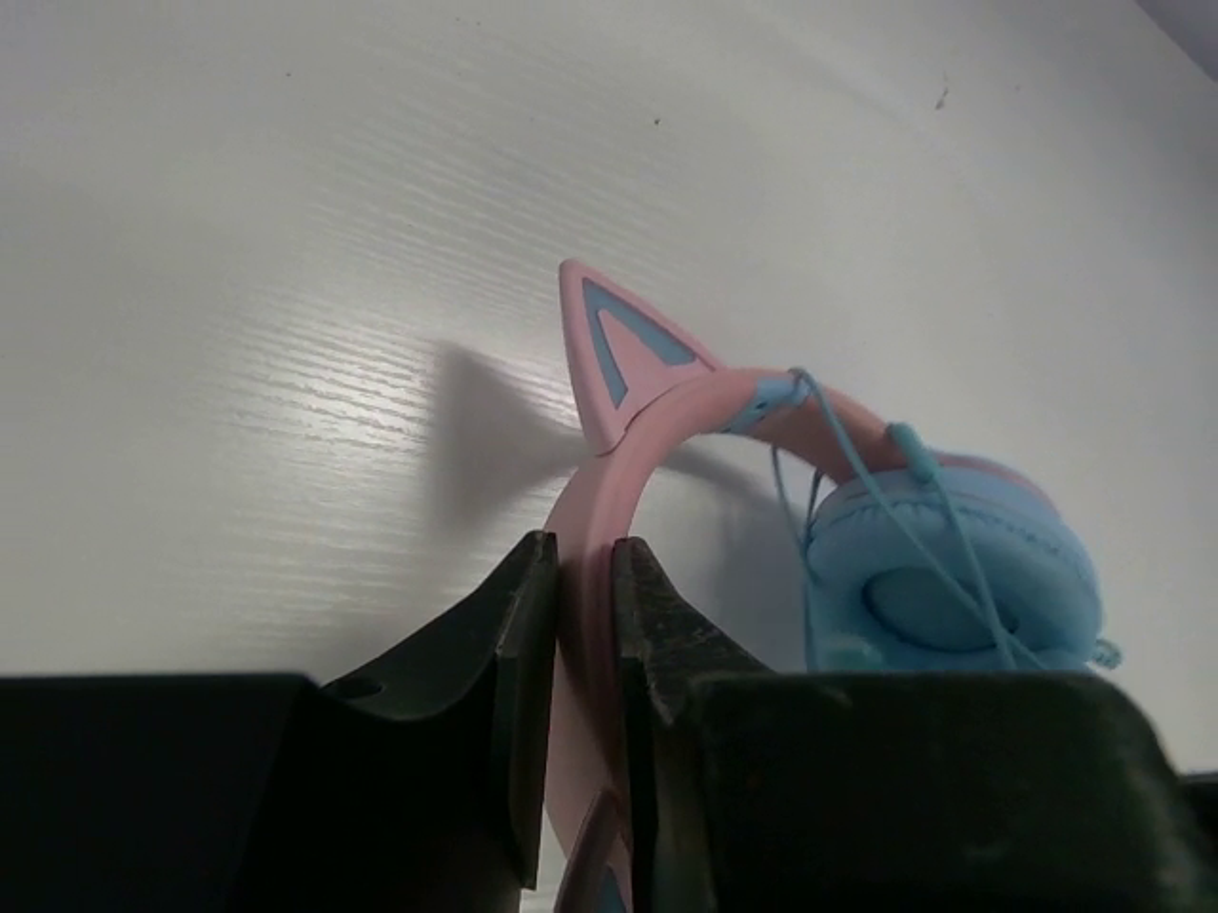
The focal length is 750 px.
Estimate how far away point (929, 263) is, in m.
0.343
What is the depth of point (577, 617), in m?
0.132
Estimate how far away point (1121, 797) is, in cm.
3.1
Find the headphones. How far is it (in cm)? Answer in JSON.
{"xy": [941, 562], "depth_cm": 20.3}
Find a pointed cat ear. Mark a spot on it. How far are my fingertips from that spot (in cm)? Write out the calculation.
Where the fingertips would meet: at (585, 548), depth ≈ 14.9 cm
Pointed cat ear: at (628, 356), depth ≈ 18.0 cm
Ahead = object depth − fingertip depth = 18.0 − 14.9 = 3.1 cm
Right of the fingertips ≈ 0.9 cm
Down from the fingertips ≈ -4.3 cm
Distance = √(ahead² + right² + down²) = √(3.1² + 0.9² + (-4.3)²) = 5.4 cm
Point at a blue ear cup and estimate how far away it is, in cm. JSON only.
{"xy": [878, 598], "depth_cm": 22.2}
